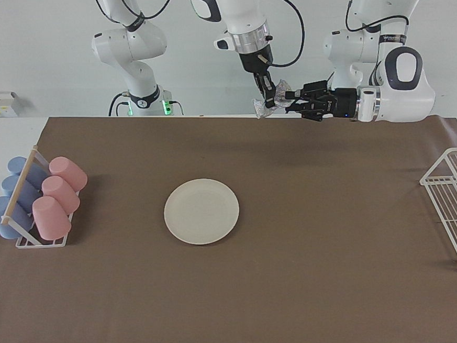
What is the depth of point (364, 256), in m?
0.924
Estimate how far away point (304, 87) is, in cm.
78.8
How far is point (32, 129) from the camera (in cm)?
118.9
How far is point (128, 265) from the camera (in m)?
0.899
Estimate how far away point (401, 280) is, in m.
0.886
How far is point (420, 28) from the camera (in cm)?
164.8
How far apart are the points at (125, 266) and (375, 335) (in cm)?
68.1
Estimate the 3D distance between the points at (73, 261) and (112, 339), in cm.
25.2
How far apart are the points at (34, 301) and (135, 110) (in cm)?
79.2
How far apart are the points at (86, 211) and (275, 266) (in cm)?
59.8
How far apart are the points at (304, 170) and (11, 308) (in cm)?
92.6
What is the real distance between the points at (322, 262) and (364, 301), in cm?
14.3
